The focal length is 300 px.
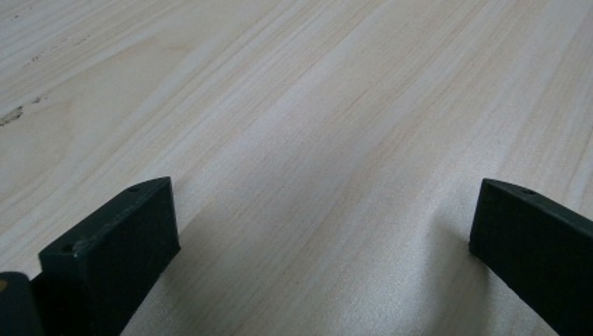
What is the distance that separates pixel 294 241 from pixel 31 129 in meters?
0.11

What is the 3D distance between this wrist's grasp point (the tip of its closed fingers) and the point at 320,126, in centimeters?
2.4

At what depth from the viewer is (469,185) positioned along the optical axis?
10.8 cm

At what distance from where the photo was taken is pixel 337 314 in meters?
0.09

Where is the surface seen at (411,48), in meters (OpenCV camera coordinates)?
(0.053, -0.055, 0.138)

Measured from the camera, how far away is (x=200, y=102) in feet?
0.41

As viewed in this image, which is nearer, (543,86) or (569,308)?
(569,308)

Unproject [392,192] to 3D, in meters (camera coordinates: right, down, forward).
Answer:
(0.034, 0.009, 0.107)

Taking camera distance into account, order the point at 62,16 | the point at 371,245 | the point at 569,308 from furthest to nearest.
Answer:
the point at 62,16
the point at 371,245
the point at 569,308

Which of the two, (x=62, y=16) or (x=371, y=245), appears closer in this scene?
(x=371, y=245)

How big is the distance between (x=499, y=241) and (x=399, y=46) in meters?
0.10

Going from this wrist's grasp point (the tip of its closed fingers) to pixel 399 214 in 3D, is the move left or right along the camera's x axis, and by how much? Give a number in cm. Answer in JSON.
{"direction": "right", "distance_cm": 2.5}

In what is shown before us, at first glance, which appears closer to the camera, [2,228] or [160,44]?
[2,228]

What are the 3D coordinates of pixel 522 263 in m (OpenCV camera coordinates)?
(0.053, 0.022, 0.070)

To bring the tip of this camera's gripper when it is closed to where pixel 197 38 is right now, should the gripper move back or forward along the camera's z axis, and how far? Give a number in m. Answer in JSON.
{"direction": "forward", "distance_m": 0.027}

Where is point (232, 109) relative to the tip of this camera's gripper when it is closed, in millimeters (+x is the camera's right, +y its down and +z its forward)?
(-35, -31, 9)

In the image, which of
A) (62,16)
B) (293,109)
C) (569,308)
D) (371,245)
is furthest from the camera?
(62,16)

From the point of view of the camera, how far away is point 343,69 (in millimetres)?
132

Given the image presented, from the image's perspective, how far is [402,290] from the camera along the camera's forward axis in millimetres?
92

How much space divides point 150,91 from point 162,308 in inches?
3.36

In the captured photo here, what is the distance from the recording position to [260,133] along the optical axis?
11.8 centimetres

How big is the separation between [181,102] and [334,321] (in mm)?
99

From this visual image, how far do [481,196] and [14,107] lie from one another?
17.3 centimetres

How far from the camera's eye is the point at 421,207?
0.10 metres

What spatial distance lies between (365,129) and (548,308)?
7.5 centimetres

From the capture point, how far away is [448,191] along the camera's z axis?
0.11m

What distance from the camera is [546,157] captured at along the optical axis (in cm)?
11.3
